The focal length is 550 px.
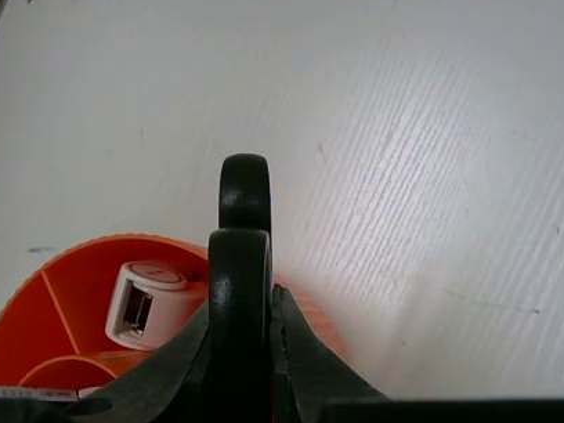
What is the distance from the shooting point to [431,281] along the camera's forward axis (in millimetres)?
253

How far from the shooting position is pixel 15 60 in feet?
1.226

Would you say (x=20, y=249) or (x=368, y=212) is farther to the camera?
(x=20, y=249)

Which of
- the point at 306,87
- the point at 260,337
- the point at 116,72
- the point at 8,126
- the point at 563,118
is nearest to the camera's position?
the point at 260,337

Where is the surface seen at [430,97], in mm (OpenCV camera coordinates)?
(73, -56, 270)

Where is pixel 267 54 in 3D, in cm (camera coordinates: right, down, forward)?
(-0.8, -8.7, 30.5)

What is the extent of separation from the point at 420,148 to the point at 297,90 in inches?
2.90

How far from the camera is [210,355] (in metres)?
0.097

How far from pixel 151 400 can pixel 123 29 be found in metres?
0.315

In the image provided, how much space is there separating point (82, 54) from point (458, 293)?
272mm

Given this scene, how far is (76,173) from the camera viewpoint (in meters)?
0.337

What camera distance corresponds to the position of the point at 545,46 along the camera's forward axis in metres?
0.256

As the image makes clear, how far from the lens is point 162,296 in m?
0.193

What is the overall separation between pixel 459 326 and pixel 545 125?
0.325ft

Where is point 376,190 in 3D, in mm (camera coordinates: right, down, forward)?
(46, -10, 270)

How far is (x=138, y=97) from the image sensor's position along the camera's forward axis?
0.331m

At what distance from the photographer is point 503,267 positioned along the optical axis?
0.799 ft

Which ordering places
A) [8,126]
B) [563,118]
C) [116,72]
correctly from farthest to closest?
1. [8,126]
2. [116,72]
3. [563,118]

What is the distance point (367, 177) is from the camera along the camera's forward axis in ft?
0.896

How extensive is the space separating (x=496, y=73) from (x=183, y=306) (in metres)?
0.182

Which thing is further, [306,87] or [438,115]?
[306,87]

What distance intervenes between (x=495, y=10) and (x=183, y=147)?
0.177 metres

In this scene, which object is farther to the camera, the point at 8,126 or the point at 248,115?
the point at 8,126
